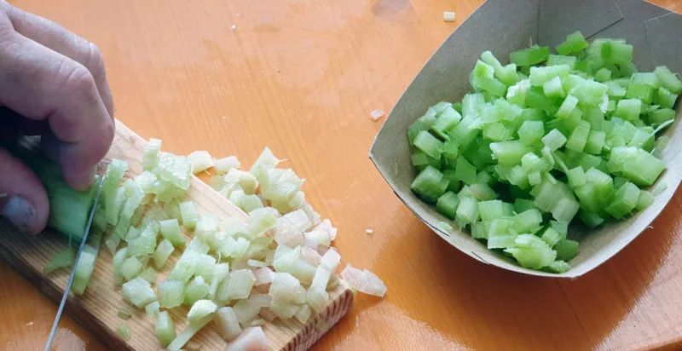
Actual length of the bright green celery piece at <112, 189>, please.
roughly 2.4 centimeters

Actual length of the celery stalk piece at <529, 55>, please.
roughly 1.6 centimeters

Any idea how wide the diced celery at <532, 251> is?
roughly 1.1 centimeters

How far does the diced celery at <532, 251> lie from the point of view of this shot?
roughly 35.7 centimeters

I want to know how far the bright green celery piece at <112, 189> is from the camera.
roughly 37.5 centimeters

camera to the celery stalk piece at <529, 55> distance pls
roughly 41.1 centimeters

